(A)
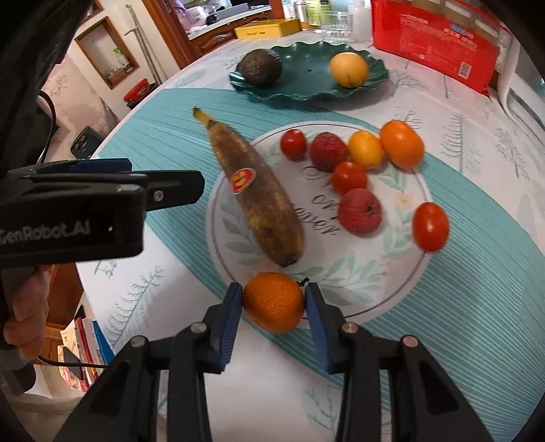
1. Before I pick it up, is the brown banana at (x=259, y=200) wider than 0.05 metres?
no
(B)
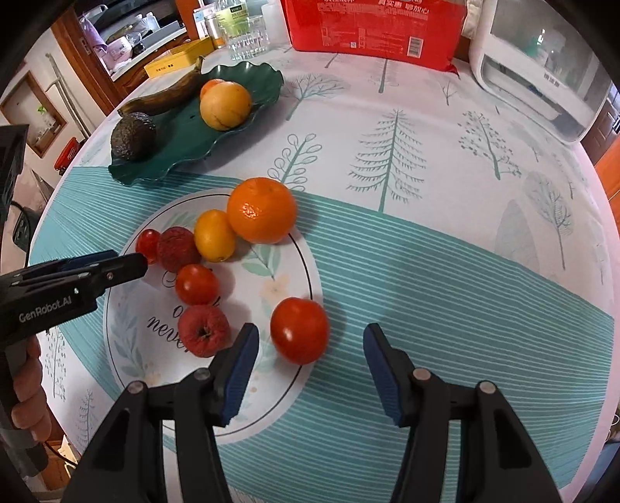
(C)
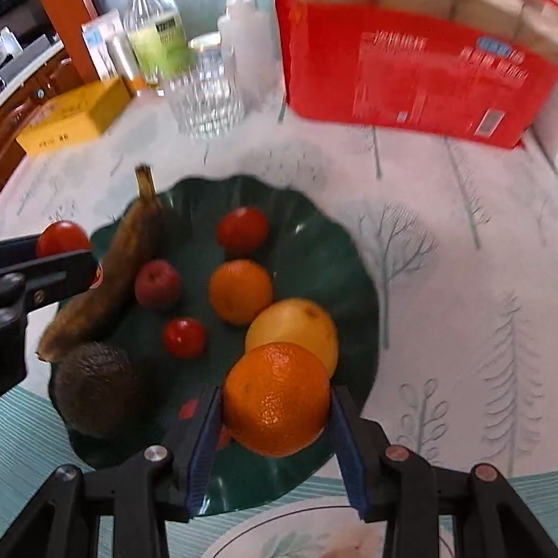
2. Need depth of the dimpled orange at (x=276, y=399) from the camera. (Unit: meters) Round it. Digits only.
0.10
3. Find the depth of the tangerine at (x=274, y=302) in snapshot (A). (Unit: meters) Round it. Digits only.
0.10
